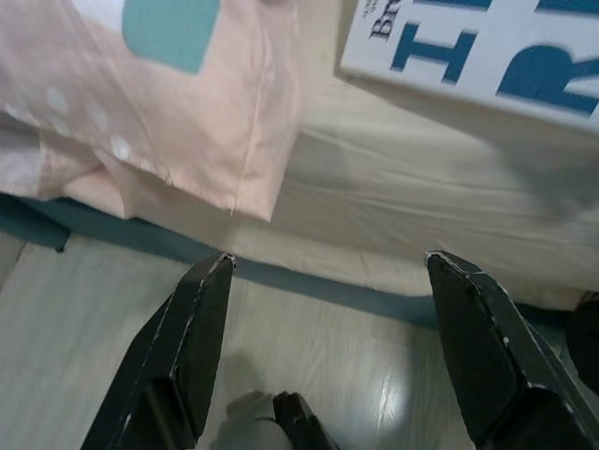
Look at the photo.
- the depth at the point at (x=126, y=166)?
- 23.7 cm
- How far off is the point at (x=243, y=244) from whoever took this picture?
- 41.7 cm
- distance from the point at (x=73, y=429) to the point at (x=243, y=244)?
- 41.3 cm
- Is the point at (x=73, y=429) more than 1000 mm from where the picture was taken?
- no
